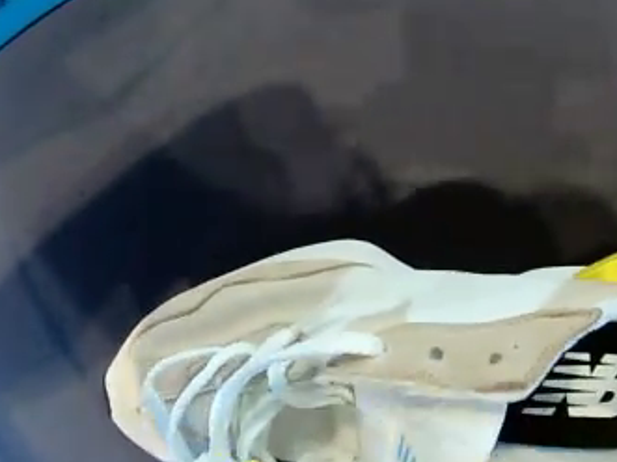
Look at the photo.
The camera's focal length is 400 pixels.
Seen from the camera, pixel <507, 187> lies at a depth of 7.0 inches.
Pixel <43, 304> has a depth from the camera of 9.7 inches.
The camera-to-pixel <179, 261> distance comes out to 8.5 inches.
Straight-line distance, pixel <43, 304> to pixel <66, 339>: 1.4 inches.
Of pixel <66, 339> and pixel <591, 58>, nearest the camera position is pixel <591, 58>.
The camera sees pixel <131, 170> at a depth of 9.0 inches.
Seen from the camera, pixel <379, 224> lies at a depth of 7.5 inches.
